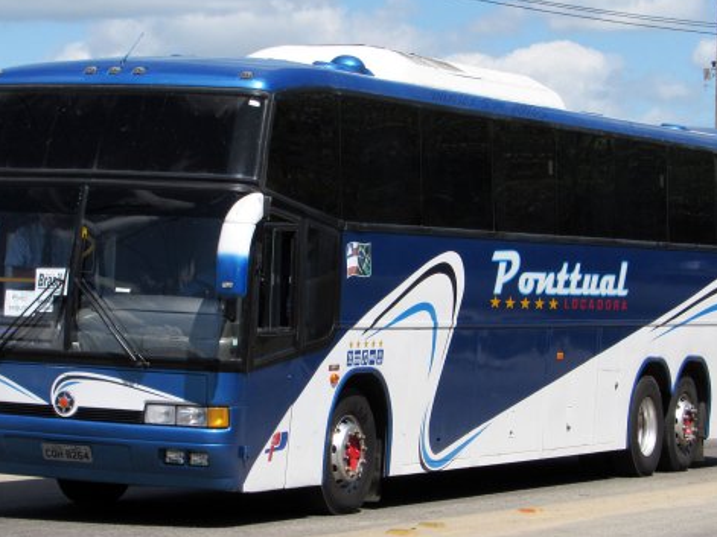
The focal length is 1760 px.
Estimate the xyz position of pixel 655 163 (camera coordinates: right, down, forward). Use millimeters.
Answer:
(3415, -1208, 20375)

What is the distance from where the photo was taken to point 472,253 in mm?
16885

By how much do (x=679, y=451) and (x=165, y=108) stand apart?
992 centimetres

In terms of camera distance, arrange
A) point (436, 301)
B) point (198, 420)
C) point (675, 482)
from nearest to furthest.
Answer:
point (198, 420)
point (436, 301)
point (675, 482)

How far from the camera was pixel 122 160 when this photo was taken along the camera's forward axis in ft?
45.3

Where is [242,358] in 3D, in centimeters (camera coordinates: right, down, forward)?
(-88, 68, 1336)

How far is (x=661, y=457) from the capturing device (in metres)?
21.3

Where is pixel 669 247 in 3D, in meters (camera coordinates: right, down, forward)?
(3.61, -0.25, 20.60)

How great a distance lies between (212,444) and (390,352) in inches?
115

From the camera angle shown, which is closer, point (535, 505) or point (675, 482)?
point (535, 505)

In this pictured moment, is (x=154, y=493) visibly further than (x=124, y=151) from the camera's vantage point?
Yes

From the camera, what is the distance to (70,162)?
1391cm

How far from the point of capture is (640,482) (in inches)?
778

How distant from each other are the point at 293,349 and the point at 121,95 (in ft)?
8.08

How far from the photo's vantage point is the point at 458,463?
16861mm

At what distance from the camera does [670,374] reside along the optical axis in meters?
21.0

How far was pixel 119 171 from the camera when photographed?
13.7 m

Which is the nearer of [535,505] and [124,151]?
[124,151]

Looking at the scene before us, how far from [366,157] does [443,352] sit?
7.57 ft

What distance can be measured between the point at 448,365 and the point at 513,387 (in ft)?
4.24

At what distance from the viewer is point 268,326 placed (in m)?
13.8

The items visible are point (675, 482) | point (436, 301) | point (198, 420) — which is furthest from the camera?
point (675, 482)

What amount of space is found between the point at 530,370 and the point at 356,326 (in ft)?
11.2
